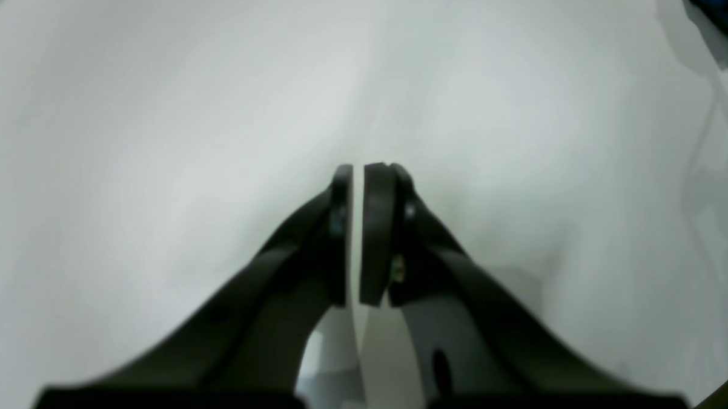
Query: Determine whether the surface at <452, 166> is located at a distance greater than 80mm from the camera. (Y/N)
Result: Y.
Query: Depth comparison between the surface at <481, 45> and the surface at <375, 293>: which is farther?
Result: The surface at <481, 45>.
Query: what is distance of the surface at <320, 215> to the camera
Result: Roughly 95mm.
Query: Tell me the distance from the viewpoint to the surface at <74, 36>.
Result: Roughly 173mm.
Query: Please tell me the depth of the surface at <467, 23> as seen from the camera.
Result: Roughly 192mm.
